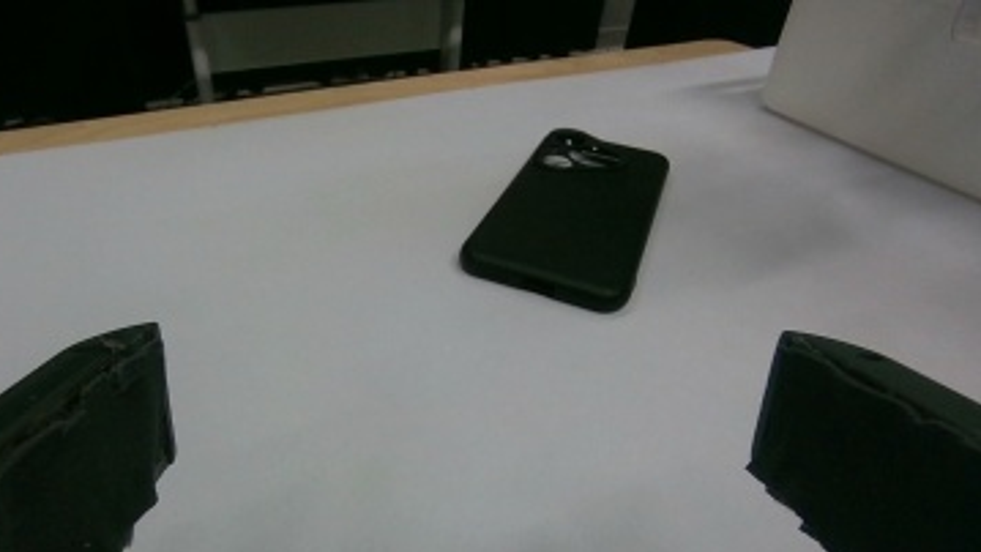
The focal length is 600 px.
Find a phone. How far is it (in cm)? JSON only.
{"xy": [558, 239], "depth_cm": 27.9}
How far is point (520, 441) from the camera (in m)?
0.200
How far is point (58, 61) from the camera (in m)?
1.526
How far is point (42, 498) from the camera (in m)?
0.059
